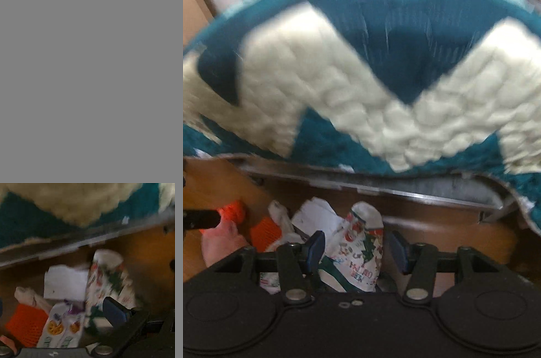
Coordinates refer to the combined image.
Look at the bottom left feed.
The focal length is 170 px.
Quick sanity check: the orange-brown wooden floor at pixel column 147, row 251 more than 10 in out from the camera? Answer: Yes
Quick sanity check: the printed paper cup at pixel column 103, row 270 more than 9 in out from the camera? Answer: Yes
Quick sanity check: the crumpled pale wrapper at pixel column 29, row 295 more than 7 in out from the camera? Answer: Yes
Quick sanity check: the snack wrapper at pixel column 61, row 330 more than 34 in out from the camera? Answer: No
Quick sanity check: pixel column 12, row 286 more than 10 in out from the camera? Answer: Yes
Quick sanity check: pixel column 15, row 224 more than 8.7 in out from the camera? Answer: No
